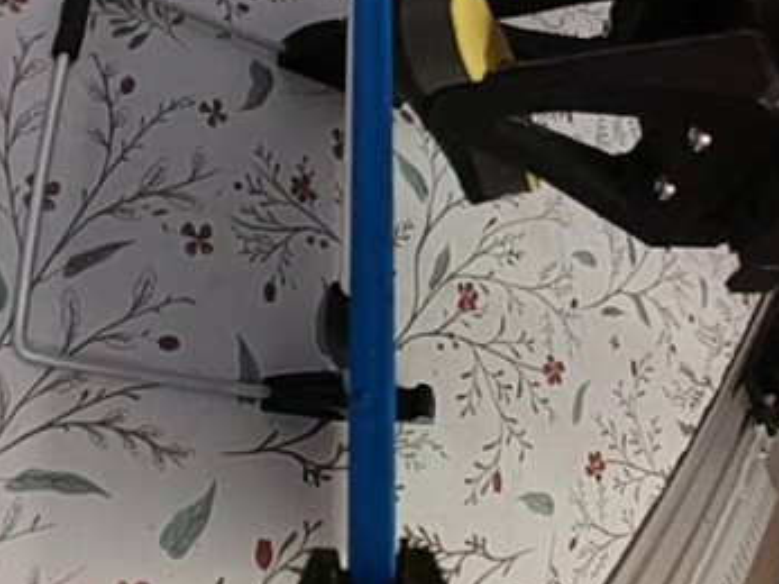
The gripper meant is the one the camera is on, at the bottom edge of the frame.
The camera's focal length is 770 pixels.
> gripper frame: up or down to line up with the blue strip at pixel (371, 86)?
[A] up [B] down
A
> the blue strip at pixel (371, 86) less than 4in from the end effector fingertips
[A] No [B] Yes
B
